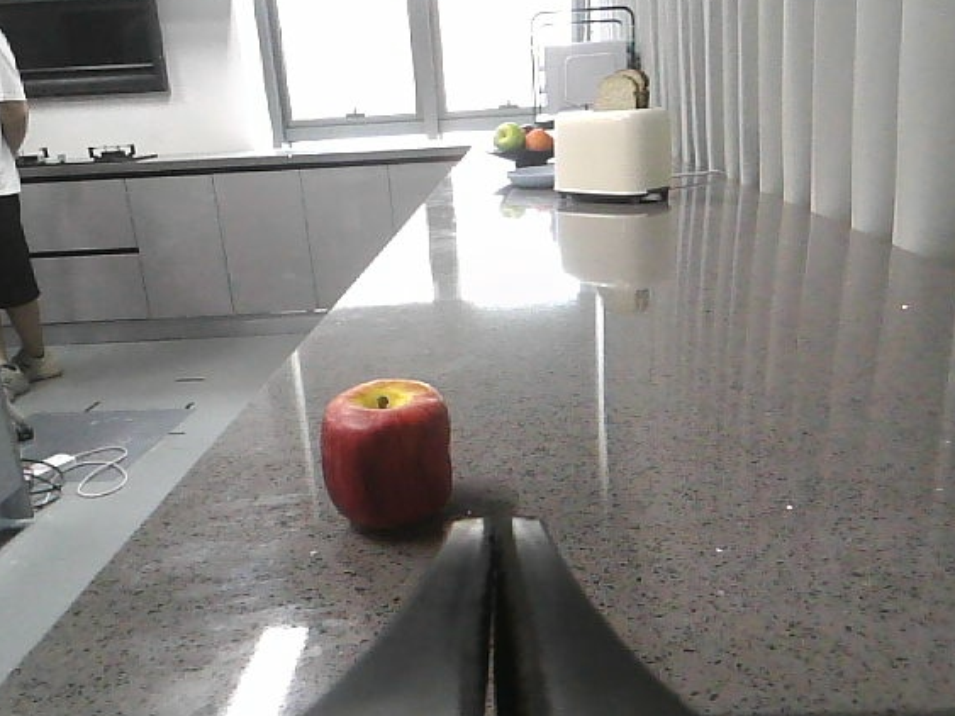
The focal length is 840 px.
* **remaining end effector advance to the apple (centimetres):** 26.0
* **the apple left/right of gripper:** left
